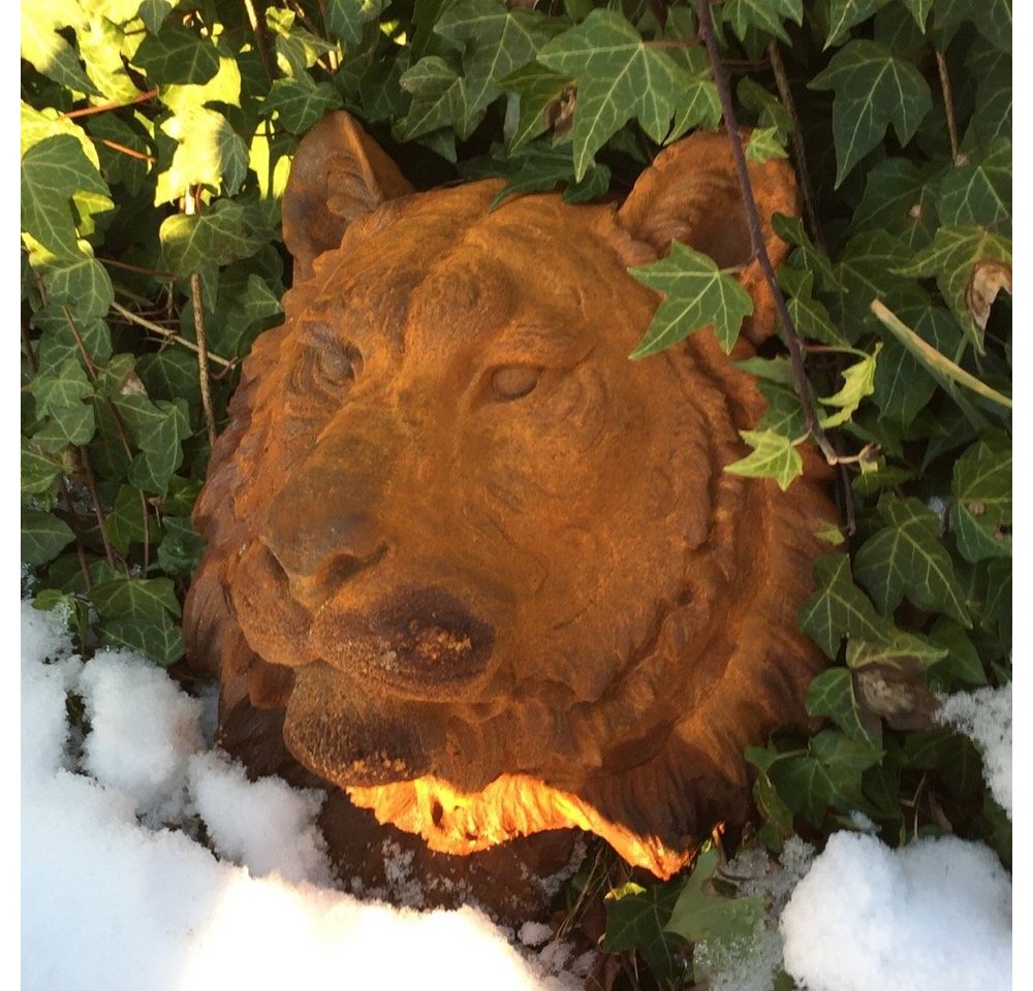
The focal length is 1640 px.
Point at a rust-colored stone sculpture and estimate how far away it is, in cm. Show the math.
Pixel: (506, 511)
Opposite edges: (460, 186), (548, 826)
Size in the image = √((548 - 460)² + (826 - 186)²) = 646 px
Actual size ≈ 27.1 cm
Distance from the camera = focal length · actual size / size in the image = 1640 · 27.1 / 646 = 68.8 cm
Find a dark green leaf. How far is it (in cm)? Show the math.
Pixel: (871, 99)
Opposite edges: (838, 185), (885, 49)
Size in the image = √((885 - 838)² + (185 - 49)²) = 144 px
Actual size ≈ 6.1 cm
Distance from the camera = focal length · actual size / size in the image = 1640 · 6.1 / 144 = 69.5 cm
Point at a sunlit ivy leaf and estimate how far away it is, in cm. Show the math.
Pixel: (619, 83)
Opposite edges: (549, 41), (699, 122)
Size in the image = √((699 - 549)² + (122 - 41)²) = 170 px
Actual size ≈ 7.1 cm
Distance from the camera = focal length · actual size / size in the image = 1640 · 7.1 / 170 = 68.5 cm
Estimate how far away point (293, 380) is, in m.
0.72
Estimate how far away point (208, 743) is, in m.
0.86
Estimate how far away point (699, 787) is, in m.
0.73
